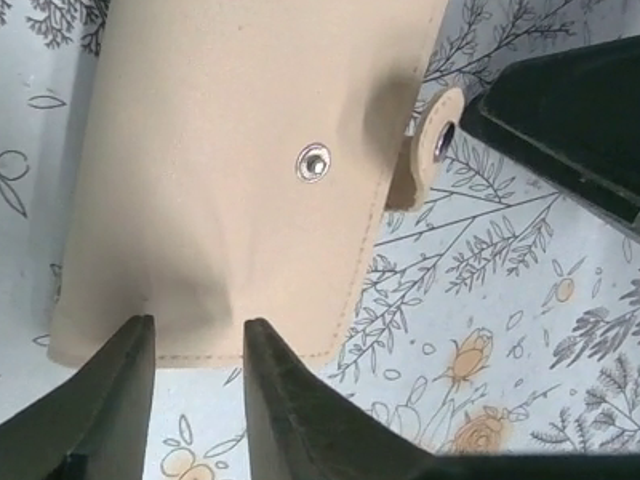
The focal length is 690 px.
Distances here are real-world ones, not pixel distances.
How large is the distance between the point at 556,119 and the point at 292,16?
0.204ft

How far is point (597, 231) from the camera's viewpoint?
10.30 inches

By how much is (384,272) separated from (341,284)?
1.38 inches

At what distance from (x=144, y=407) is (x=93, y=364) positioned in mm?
21

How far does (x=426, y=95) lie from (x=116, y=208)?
0.098 metres

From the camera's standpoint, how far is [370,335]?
211 mm

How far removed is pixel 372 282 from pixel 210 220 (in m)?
0.071

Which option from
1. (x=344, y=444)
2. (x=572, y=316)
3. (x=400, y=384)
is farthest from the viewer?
(x=572, y=316)

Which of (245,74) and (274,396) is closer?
(274,396)

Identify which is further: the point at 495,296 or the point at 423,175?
the point at 495,296

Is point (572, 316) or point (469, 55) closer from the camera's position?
point (469, 55)

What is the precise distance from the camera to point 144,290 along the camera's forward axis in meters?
0.147

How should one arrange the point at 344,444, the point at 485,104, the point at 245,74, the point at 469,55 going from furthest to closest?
1. the point at 469,55
2. the point at 485,104
3. the point at 245,74
4. the point at 344,444

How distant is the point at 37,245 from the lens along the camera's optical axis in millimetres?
143

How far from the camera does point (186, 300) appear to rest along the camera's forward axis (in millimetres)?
152

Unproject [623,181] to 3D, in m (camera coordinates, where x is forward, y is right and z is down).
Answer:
(0.156, 0.063, -0.012)

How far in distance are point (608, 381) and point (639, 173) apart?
0.536 feet

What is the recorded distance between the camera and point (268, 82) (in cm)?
14.4

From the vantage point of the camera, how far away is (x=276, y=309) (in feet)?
0.547

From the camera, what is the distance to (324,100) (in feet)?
0.500

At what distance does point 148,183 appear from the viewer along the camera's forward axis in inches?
5.47

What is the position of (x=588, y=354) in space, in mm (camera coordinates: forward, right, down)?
(281, 100, 44)

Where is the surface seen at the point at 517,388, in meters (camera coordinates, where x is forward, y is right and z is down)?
(0.261, 0.069, 0.053)
